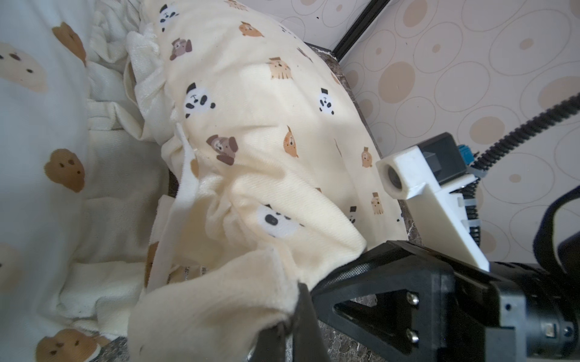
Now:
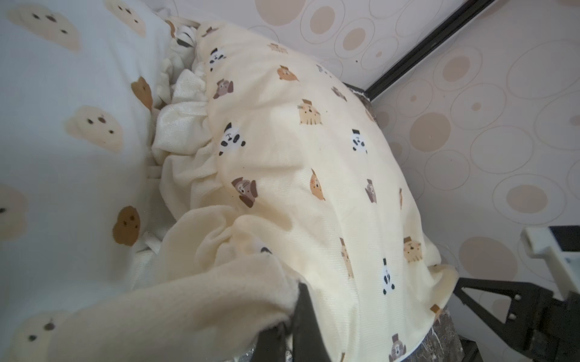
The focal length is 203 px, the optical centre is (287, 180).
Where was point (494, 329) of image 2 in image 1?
hidden
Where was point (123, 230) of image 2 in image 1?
[60, 172]
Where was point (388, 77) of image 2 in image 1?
[352, 32]
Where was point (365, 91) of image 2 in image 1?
[332, 51]
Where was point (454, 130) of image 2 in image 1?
[418, 76]
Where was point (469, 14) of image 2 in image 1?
out of view
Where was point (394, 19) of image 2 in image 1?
out of view
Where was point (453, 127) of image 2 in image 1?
[417, 73]
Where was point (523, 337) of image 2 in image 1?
moved
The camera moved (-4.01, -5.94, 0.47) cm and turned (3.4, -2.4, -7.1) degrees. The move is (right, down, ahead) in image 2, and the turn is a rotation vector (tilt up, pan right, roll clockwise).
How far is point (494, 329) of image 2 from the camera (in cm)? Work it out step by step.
Same point in image 1: hidden, so can't triangulate
Depth by eye ≈ 23.0 cm
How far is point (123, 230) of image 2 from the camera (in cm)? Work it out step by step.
Same point in image 1: (60, 172)
Lens distortion: small
Corrected for the turn = (60, 172) rotated by (-3.4, 2.4, 7.1) degrees = (81, 158)
Shift in y = 158 − 230 = -72 px
Pixels from centre = 158 − 180 = -22 px
Depth = (focal length × move down − pixels from centre × move ahead) / shift = (203 × (-5.94) − (-22) × 0.47) / (-72) = (-1205.82 − (-10.34)) / (-72) = -1195.48 / (-72) = 16.6 cm
